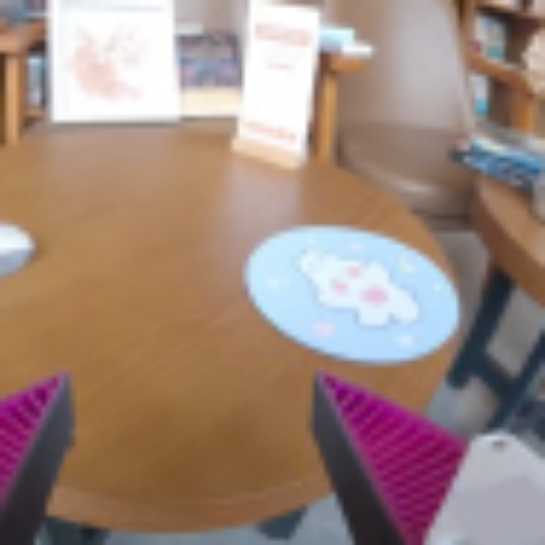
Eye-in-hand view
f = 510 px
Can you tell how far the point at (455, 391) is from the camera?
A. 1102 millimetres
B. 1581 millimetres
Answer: A
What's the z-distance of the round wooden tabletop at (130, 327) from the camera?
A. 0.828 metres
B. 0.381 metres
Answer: B
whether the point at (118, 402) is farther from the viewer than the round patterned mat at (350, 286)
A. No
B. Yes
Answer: A
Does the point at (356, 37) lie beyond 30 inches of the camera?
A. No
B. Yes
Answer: B
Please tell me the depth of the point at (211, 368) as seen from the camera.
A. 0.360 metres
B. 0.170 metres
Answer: A
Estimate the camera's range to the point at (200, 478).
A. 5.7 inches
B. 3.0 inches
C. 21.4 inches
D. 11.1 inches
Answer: D
